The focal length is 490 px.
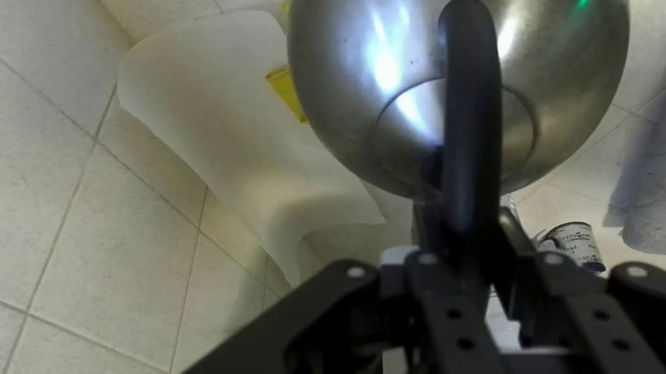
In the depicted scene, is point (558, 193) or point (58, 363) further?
point (558, 193)

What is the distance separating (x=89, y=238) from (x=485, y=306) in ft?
0.74

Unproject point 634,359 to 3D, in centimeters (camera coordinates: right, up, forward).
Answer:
(5.1, -2.9, 8.0)

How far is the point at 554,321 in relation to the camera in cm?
10.2

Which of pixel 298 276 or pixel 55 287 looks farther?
pixel 298 276

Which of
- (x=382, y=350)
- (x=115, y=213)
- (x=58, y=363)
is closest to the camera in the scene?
(x=382, y=350)

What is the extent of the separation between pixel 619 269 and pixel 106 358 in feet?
0.86

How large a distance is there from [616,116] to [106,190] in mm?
396

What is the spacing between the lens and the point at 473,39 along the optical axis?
148 millimetres

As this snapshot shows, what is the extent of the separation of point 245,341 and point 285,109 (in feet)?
1.01

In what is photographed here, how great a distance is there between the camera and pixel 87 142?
300mm

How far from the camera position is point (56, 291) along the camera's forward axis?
26.0cm

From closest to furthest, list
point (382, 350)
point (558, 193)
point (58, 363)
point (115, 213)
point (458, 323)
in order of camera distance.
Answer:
1. point (458, 323)
2. point (382, 350)
3. point (58, 363)
4. point (115, 213)
5. point (558, 193)

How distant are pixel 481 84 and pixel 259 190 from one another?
35.1cm

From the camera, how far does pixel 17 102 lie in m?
0.26

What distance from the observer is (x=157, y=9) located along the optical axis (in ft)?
1.11

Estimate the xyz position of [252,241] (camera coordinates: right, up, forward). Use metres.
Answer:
(-0.073, -0.051, 0.462)

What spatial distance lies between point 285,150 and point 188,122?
0.09 metres

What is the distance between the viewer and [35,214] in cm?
25.8

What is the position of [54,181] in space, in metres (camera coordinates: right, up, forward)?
(-0.146, 0.003, 0.273)

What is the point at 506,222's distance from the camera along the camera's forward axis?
150 millimetres

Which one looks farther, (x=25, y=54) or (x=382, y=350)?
(x=25, y=54)

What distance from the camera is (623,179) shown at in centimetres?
47.4
